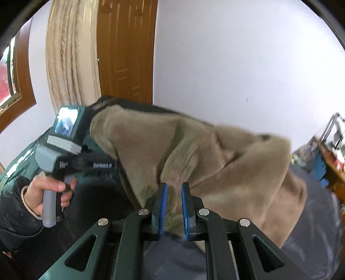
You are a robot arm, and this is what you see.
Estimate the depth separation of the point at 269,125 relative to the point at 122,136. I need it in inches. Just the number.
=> 38.9
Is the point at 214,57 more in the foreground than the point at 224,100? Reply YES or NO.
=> YES
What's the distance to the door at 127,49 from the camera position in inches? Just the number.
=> 40.2
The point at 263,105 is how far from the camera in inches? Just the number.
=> 42.7
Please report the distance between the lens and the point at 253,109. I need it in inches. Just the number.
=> 46.3
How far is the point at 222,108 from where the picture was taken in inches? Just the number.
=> 53.8
